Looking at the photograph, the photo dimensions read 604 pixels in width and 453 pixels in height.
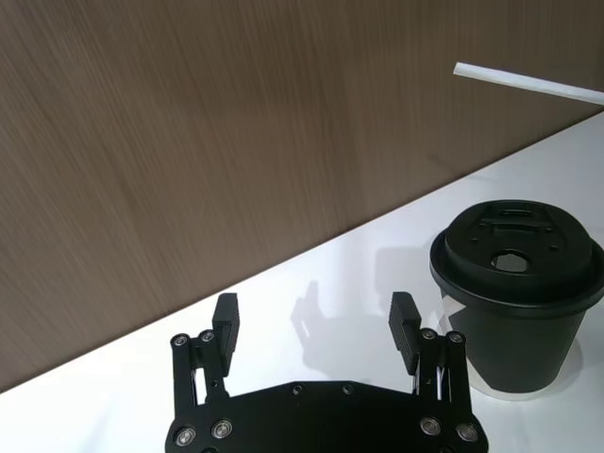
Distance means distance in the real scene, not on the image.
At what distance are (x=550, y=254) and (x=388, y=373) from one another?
144 millimetres

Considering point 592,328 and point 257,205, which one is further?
point 257,205

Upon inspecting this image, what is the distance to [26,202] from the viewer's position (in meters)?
0.296

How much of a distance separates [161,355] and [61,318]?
100mm

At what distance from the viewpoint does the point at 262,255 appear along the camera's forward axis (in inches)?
16.52

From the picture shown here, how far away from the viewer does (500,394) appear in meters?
0.237

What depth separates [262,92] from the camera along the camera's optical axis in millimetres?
350

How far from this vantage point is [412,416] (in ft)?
0.397

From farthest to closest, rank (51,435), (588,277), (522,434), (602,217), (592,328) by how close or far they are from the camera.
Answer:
(602,217) → (51,435) → (592,328) → (522,434) → (588,277)

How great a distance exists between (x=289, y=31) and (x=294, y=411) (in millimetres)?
324

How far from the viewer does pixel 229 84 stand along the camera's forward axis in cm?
33.4

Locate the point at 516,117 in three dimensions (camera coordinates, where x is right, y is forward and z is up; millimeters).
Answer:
(308, 526, 159)

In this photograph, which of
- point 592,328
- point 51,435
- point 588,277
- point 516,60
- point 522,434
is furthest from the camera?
point 516,60

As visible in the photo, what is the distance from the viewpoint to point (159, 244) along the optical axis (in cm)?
36.0

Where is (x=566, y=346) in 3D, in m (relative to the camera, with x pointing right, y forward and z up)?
(0.153, 0.212, -0.068)

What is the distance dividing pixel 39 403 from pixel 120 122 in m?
0.257

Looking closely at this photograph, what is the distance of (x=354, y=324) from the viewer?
32.7 centimetres

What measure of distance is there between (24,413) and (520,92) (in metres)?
0.674

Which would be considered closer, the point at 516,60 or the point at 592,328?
the point at 592,328

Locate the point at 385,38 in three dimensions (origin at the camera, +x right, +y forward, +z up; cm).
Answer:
(8.8, 38.6, 20.0)

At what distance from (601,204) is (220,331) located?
1.416 feet

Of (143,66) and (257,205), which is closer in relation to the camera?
(143,66)

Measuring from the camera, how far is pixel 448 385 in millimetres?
141
